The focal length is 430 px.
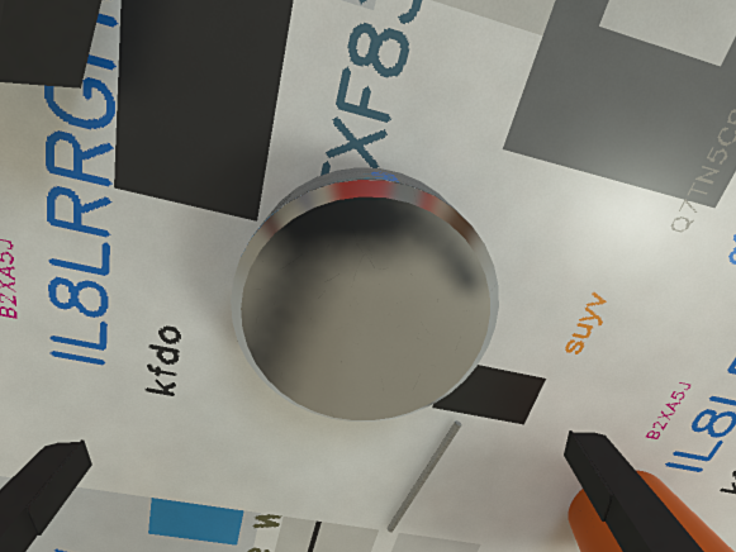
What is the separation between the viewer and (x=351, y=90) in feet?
0.461

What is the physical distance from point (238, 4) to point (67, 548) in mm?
257

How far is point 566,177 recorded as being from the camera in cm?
15.4

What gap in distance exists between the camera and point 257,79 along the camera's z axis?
0.453 ft

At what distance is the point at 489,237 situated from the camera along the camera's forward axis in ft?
0.527

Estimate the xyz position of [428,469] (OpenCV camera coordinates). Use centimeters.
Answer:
(2.8, 9.0, 19.7)

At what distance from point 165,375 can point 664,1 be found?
22.2 cm

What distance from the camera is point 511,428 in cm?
19.4

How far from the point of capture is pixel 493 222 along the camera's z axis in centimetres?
15.8

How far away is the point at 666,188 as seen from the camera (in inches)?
6.16

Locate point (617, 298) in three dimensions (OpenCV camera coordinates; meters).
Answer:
(0.101, 0.009, 0.172)

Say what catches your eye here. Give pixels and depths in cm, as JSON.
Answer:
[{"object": "can", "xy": [364, 296], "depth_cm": 12.9}]

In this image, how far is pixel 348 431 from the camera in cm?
19.1

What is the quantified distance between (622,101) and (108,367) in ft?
0.713

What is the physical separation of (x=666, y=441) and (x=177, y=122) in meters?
0.249

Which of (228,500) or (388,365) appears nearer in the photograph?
(388,365)

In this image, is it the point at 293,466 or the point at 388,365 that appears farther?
the point at 293,466
